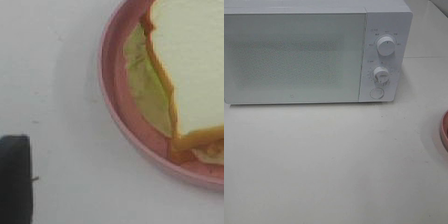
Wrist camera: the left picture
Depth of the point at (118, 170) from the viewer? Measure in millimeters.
~394 mm
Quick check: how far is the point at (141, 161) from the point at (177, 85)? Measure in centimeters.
~6.2 cm
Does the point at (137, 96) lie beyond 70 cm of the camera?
No
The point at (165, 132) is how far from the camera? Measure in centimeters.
~38.1 cm
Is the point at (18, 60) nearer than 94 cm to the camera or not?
Yes
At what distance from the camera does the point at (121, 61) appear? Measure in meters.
~0.427 m
